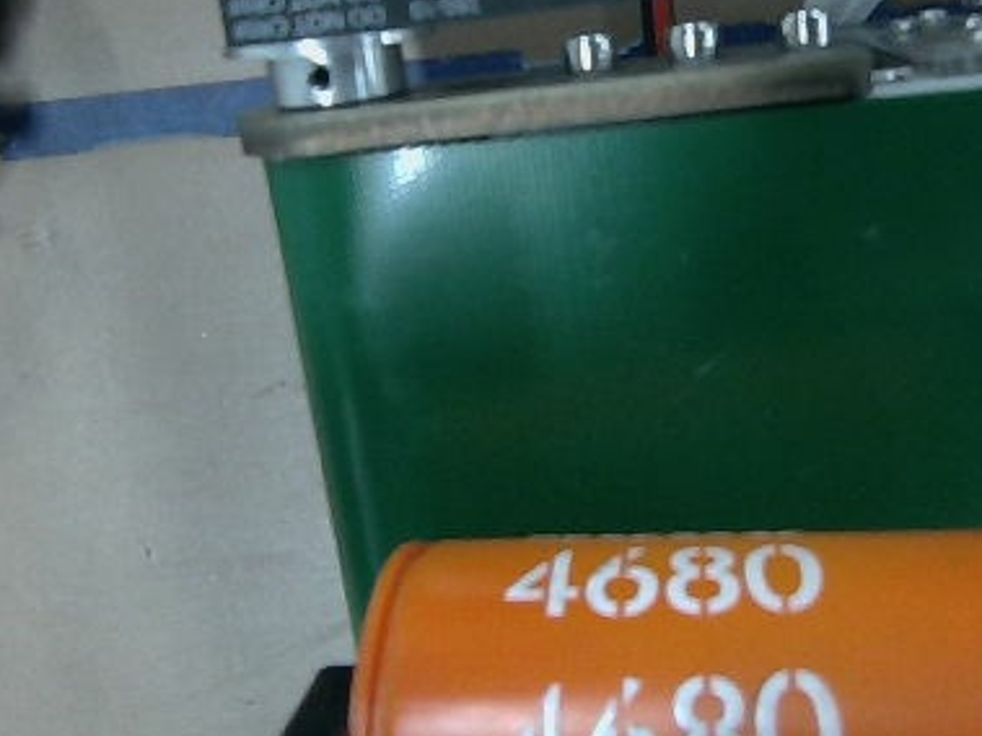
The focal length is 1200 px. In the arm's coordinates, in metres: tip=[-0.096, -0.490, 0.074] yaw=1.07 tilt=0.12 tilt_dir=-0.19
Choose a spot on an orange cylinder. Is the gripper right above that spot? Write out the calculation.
Orange cylinder: at (706, 706)
Spot straight below the gripper: (673, 454)
Offset right in the picture ~ -0.004 m
Offset up in the picture ~ 0.018 m (measured in the arm's xy plane; from this camera angle, the point appears below the landing spot)
Picture right, in the arm's axes = (cos(yaw), sin(yaw)) = (cos(1.07), sin(1.07)) = (0.480, 0.877)
Picture up, in the arm's axes = (-sin(yaw), cos(yaw)) = (-0.877, 0.480)
Move = offset right * picture right + offset up * picture up = -0.004 * (0.480, 0.877) + 0.018 * (-0.877, 0.480) = (-0.018, 0.005) m
Target = tip + move = (-0.096, -0.490) + (-0.018, 0.005) = (-0.114, -0.485) m
Distance to move = sqrt((-0.018)**2 + 0.005**2) = 0.019 m
Lined up (within 0.02 m)? 0.019 < 0.02, so yes
